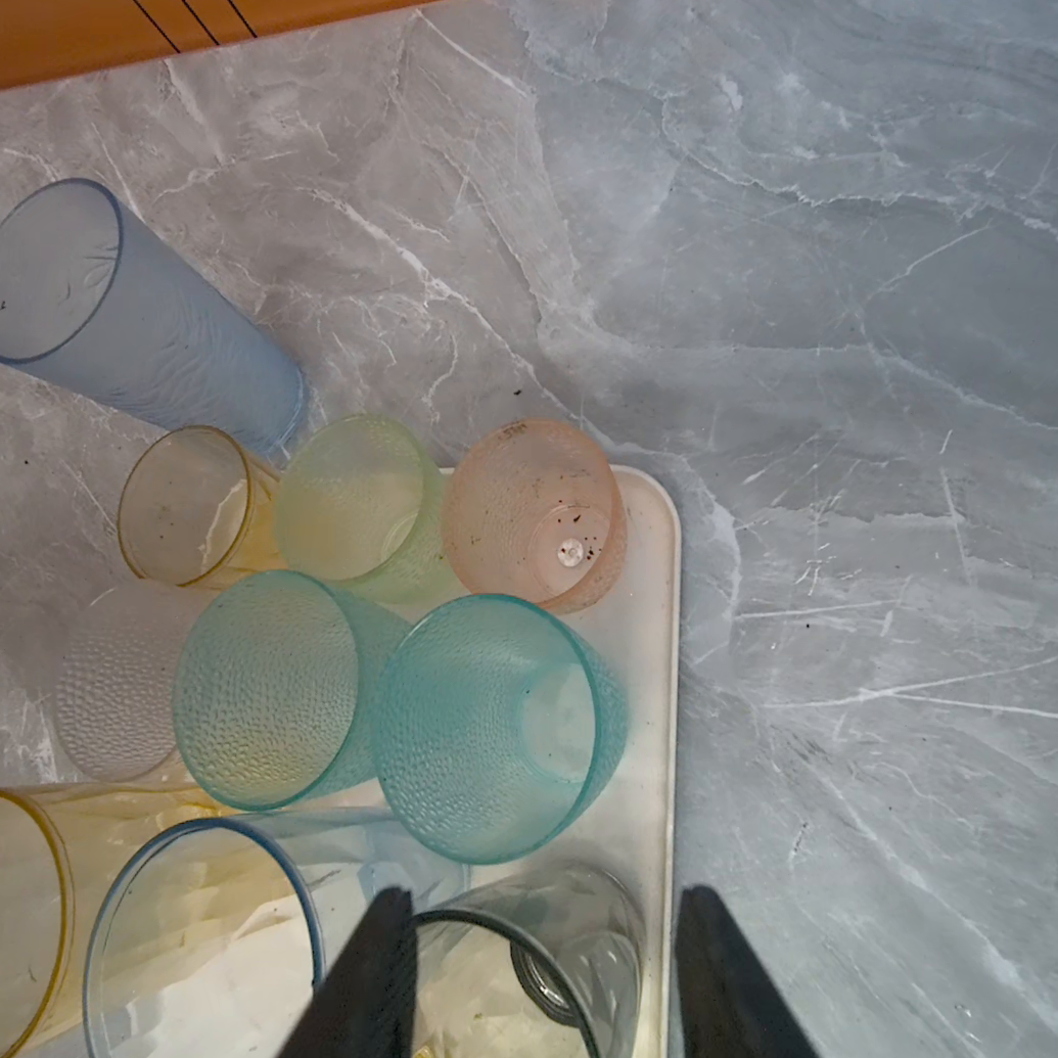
less depth (the dimpled teal tumbler seen at (x=495, y=709) vs the tall smoke-grey faceted tumbler seen at (x=182, y=356))	dimpled teal tumbler
the dimpled teal tumbler seen at (x=495, y=709) span across (centimeters)	8.0
the dimpled teal tumbler seen at (x=495, y=709) distance from the tall smoke-grey faceted tumbler seen at (x=182, y=356) (centimeters)	22.8
